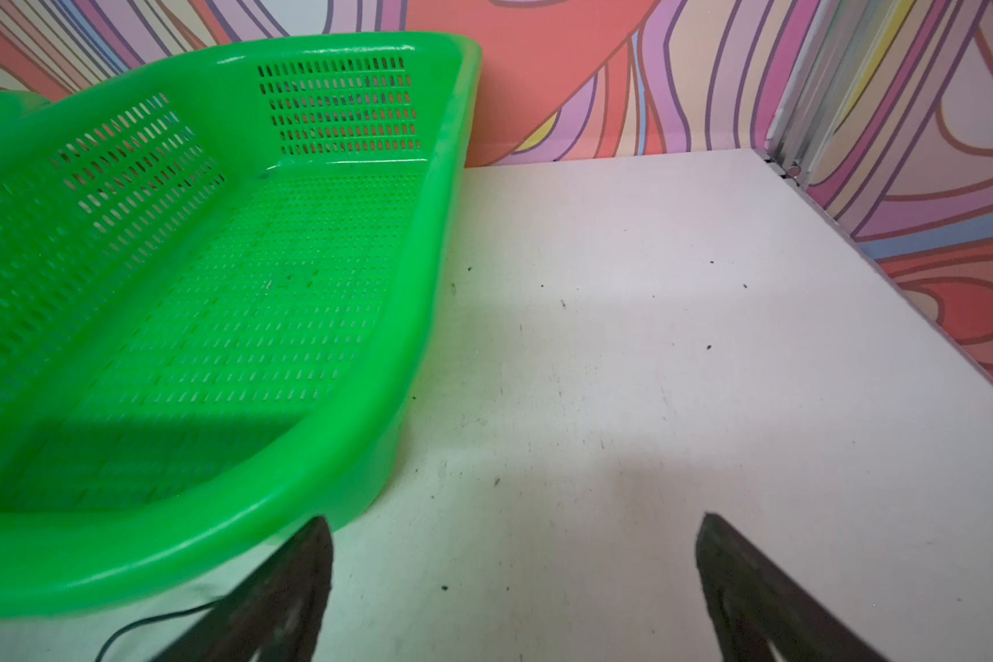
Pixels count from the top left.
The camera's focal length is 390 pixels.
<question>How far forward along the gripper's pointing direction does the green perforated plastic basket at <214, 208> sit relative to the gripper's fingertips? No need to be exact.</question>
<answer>~27 centimeters</answer>
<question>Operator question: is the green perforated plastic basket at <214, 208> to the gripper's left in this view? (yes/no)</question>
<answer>yes</answer>
